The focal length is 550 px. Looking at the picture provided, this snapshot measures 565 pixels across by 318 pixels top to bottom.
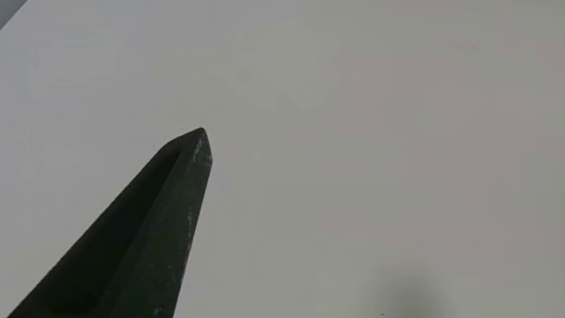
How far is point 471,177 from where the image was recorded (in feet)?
0.765

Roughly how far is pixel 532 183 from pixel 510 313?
6.6 cm

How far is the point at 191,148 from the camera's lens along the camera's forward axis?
0.116 m

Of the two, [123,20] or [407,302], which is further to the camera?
[123,20]

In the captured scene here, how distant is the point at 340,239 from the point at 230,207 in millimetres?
49

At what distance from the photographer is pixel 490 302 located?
19.0 cm

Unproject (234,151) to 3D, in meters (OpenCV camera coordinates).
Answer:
(-0.021, -0.004, 0.263)

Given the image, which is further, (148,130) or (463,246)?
(148,130)

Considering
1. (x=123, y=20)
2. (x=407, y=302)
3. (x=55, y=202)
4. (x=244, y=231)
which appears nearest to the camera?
(x=407, y=302)

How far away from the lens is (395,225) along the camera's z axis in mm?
220

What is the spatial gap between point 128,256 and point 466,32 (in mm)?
276

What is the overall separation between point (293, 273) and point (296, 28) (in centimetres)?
17.3

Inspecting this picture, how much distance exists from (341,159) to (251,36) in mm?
117

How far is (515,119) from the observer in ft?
0.838

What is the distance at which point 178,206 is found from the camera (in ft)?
0.349

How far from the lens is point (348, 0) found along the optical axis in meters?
0.351

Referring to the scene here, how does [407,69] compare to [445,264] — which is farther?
[407,69]

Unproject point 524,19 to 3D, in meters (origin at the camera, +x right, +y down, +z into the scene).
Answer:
(0.147, -0.085, 0.317)

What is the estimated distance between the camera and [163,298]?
0.319 ft

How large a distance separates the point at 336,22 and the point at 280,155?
11.6 cm

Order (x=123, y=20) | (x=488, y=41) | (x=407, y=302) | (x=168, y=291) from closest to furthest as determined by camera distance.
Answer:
(x=168, y=291) < (x=407, y=302) < (x=488, y=41) < (x=123, y=20)

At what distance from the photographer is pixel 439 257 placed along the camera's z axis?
20.6 cm

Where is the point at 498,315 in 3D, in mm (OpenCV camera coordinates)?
(76, 55, 185)
